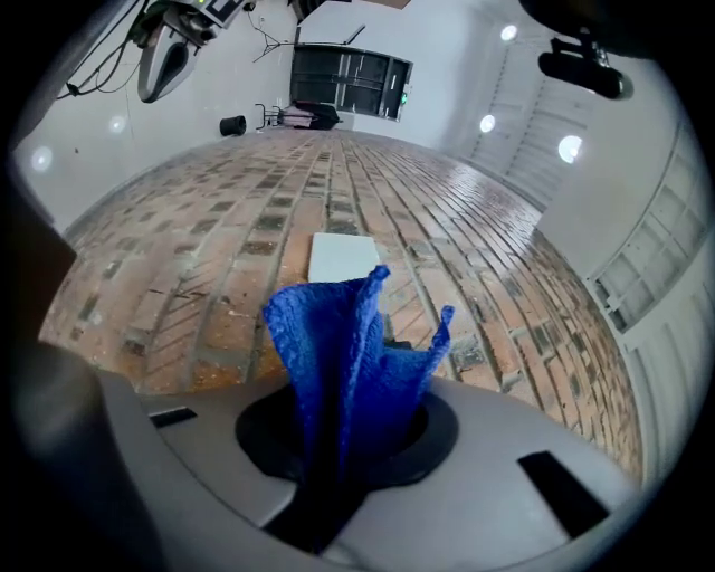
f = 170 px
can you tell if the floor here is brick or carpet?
The floor is brick.
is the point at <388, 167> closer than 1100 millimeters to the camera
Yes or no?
yes
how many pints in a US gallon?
8 pints
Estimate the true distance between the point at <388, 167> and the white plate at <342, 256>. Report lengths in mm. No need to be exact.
~662 millimeters
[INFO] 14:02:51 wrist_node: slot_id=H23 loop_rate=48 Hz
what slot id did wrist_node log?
The slot id logged is H23.
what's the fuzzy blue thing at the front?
It looks like a piece of cloth.
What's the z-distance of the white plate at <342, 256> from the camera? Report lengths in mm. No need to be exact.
~211 millimeters
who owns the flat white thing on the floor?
Can't tell from a photo.
